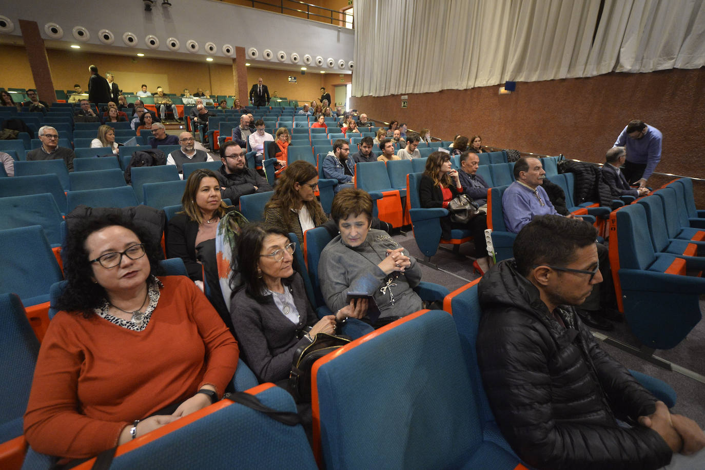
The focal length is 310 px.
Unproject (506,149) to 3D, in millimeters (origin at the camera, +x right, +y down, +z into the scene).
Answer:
(3577, -2000, 7309)

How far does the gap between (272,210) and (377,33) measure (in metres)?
12.6

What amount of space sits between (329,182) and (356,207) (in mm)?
2427

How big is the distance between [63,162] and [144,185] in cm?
178

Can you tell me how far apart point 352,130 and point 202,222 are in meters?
6.91

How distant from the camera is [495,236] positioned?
8.17 ft

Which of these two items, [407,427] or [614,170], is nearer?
[407,427]

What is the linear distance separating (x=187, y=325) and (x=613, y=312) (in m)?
2.79

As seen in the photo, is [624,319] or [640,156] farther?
[640,156]

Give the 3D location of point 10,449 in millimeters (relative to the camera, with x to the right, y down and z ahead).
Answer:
(-855, 536, 784)

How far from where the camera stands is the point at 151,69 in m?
14.0

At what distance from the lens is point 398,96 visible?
11.1m

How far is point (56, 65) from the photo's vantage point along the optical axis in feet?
40.8

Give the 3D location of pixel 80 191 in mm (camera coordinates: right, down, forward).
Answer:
(-2089, -333, 2414)

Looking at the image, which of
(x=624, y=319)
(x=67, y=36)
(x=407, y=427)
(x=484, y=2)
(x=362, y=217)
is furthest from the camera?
(x=67, y=36)

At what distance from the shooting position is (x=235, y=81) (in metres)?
12.0

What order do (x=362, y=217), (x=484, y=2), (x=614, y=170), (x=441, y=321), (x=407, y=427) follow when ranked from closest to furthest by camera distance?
(x=407, y=427) < (x=441, y=321) < (x=362, y=217) < (x=614, y=170) < (x=484, y=2)

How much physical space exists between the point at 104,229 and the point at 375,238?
111 cm

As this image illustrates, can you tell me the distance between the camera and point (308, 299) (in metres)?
1.53

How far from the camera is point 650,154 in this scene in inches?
169

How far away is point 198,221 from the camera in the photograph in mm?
1910

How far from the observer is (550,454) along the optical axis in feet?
2.61

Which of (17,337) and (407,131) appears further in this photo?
(407,131)
